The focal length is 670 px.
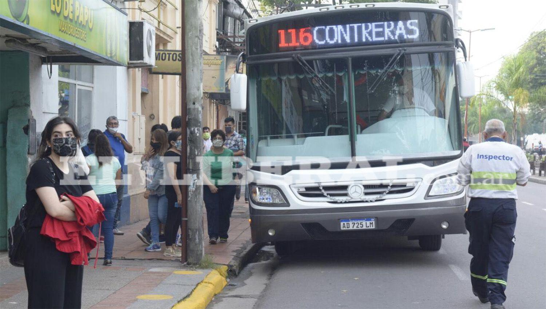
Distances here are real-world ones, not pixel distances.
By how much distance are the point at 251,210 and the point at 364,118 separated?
72.1 inches

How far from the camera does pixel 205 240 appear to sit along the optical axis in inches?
425

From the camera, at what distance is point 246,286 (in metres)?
8.04

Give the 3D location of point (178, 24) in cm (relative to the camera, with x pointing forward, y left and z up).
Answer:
(1953, 274, 376)

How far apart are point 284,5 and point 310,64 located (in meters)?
16.7

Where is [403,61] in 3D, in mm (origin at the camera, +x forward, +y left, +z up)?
(8391, -1624, 1158)

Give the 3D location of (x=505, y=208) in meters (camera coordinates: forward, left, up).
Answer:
(6.29, -2.17, -0.50)

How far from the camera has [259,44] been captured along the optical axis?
871 cm

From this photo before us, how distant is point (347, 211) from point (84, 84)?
6279mm

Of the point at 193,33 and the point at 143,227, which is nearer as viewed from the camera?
the point at 193,33

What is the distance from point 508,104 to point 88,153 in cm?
4500

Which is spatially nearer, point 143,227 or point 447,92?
point 447,92

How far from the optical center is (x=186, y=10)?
8219mm

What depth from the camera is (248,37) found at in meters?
8.79

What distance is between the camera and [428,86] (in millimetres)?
8359

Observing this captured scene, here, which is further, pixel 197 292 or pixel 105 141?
pixel 105 141

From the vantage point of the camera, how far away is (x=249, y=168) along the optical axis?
8586 millimetres

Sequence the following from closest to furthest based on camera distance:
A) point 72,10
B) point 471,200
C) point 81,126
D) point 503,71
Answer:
point 471,200, point 72,10, point 81,126, point 503,71

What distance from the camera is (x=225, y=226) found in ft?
34.6

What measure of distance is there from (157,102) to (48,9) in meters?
10.1

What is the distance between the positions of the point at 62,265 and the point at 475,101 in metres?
59.3

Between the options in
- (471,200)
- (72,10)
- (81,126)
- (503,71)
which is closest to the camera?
(471,200)

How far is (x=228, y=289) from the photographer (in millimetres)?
7852
